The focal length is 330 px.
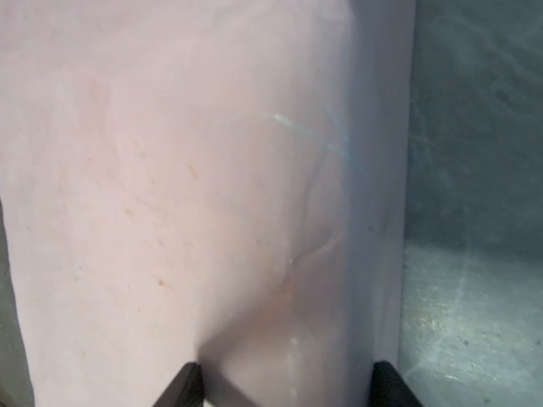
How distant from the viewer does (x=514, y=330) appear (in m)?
0.118

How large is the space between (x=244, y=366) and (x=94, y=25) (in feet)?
0.273

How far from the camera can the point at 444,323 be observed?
0.131 m

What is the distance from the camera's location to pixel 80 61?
0.274ft

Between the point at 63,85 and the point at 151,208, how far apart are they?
4.1cm

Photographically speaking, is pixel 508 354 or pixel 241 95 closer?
pixel 241 95

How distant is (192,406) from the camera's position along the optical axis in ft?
0.281

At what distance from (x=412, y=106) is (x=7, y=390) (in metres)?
0.540

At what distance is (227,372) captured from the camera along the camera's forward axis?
0.083m

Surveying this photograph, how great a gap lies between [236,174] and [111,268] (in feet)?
0.188

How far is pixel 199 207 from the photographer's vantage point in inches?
2.96

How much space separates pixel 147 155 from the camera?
7.9 cm

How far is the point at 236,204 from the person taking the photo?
6.9cm

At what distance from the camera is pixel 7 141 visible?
0.382 ft

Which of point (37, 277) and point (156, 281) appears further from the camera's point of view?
point (37, 277)

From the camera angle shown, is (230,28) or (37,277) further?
(37,277)

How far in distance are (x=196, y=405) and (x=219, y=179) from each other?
5.9 centimetres

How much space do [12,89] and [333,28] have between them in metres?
0.106

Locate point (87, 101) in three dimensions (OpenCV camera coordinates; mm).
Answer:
(-47, -25, 86)

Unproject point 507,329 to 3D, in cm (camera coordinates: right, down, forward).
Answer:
(8.8, 4.4, 11.9)

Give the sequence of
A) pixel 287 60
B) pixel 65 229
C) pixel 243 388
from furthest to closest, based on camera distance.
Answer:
1. pixel 65 229
2. pixel 243 388
3. pixel 287 60

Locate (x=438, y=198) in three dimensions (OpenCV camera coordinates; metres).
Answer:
(0.064, -0.002, 0.122)

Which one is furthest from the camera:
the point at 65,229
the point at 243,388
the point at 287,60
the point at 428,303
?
the point at 428,303
